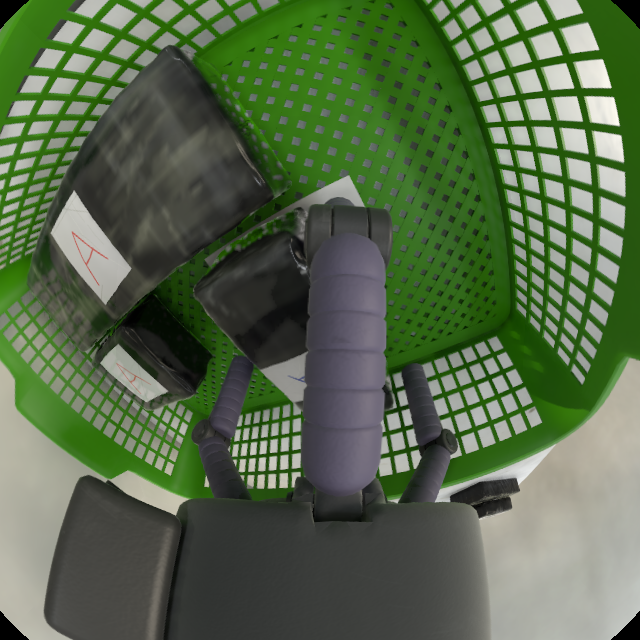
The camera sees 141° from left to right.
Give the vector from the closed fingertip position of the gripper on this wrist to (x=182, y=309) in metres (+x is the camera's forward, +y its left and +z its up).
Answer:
(0.025, 0.096, 0.011)

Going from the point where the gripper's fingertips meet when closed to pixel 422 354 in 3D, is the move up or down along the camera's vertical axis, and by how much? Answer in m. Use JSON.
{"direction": "down", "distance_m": 0.020}

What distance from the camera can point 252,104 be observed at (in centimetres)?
8.5

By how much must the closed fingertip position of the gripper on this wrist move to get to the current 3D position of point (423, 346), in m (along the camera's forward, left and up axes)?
(0.035, -0.064, -0.014)

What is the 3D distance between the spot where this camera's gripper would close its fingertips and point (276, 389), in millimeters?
96

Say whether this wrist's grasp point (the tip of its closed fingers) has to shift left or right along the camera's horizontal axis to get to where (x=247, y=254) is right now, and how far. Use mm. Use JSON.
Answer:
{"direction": "left", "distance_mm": 31}

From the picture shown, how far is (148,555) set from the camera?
0.02 meters

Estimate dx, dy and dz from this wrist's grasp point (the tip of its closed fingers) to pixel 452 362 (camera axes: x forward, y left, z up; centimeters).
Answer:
(4.9, -9.6, -2.8)

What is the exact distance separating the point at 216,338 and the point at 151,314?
1.91 inches

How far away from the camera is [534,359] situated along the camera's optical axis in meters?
0.12

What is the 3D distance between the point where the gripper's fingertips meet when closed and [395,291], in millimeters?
45

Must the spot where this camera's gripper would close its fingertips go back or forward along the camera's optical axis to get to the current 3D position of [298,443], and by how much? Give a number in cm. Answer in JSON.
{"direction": "forward", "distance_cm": 13.6}

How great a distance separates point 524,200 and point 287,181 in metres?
0.11

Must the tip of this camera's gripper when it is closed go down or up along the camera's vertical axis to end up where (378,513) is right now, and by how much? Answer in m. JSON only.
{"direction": "down", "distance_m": 0.026}

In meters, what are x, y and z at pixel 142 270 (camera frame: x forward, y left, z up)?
(0.093, 0.077, 0.021)

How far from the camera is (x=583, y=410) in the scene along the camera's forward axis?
82mm

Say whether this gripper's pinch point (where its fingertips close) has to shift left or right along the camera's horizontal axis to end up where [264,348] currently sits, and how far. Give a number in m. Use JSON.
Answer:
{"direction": "left", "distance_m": 0.029}

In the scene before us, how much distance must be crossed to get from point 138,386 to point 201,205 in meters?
0.14

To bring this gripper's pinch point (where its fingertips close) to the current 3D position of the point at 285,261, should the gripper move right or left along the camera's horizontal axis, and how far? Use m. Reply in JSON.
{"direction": "left", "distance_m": 0.017}

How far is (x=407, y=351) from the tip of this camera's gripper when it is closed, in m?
0.07
